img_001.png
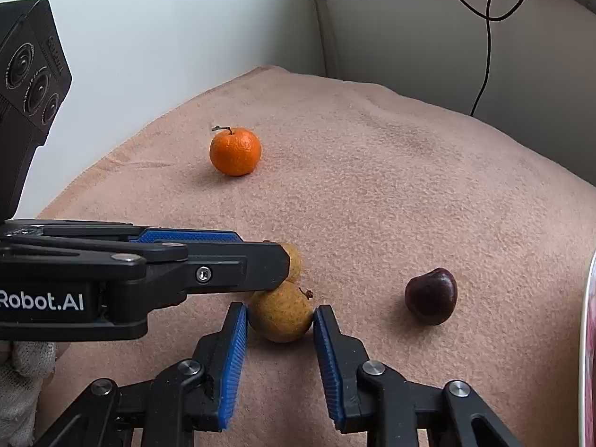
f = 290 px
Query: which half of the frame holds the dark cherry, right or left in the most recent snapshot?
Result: Right.
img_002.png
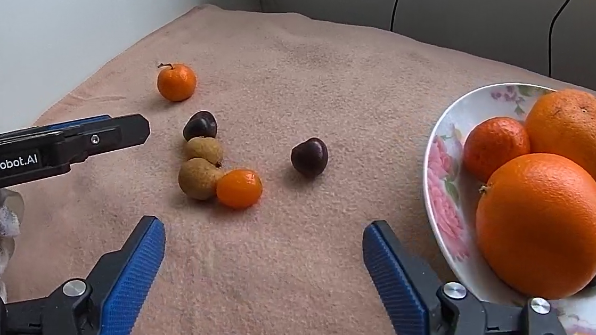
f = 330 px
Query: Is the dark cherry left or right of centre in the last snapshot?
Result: Left.
